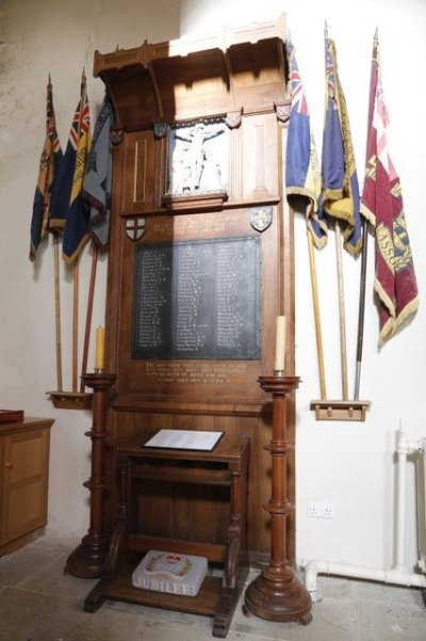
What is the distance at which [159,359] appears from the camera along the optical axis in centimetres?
253

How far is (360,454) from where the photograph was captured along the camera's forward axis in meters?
2.25

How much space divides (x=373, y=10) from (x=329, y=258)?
1521mm

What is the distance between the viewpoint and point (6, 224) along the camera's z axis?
10.4 ft

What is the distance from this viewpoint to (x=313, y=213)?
236 centimetres

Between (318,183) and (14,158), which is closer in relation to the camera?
(318,183)

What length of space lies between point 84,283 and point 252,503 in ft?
5.67

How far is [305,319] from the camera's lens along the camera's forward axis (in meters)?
2.41

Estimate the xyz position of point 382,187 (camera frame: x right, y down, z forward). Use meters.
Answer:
(0.90, -0.71, 2.28)

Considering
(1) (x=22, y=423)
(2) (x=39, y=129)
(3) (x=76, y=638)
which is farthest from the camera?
(2) (x=39, y=129)

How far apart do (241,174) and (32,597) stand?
242 centimetres

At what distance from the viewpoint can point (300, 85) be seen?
241 centimetres

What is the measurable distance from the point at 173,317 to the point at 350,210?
1.15m

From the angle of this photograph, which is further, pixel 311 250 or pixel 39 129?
pixel 39 129

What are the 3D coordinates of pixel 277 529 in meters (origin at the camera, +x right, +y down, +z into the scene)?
(0.29, 0.94, 1.92)

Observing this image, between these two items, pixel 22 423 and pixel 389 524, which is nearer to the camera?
pixel 389 524

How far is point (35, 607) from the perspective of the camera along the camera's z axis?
1887 mm

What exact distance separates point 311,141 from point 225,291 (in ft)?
3.19

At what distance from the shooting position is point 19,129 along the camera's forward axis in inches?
129

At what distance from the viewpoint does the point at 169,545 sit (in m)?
2.09

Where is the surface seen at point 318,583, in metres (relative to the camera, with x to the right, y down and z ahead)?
(0.53, 1.31, 2.14)

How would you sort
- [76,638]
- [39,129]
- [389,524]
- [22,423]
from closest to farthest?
1. [76,638]
2. [389,524]
3. [22,423]
4. [39,129]

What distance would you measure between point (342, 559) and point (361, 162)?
7.06 ft
